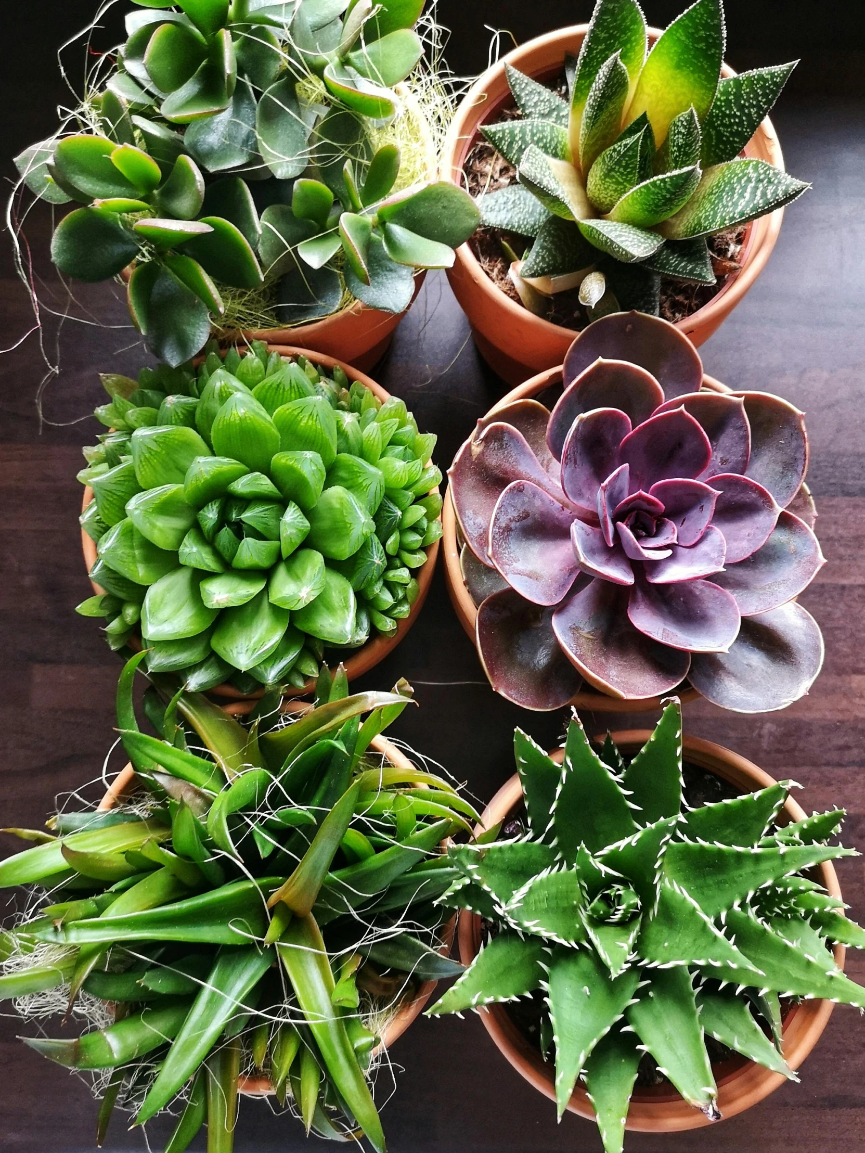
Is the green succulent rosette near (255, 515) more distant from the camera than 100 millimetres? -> yes
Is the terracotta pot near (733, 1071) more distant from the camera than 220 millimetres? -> yes
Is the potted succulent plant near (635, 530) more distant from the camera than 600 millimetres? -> no
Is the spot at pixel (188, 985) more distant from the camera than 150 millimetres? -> yes
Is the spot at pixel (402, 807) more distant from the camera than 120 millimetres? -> yes
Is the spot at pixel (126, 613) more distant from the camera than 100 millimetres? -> yes
